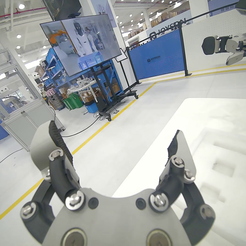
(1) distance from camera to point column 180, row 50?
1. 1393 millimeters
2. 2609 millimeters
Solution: 2.
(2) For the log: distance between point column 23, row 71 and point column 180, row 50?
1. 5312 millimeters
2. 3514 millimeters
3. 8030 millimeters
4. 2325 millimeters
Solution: 2.
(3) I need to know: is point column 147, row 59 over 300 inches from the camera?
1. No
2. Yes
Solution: 1.
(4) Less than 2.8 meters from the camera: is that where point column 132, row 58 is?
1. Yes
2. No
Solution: 2.
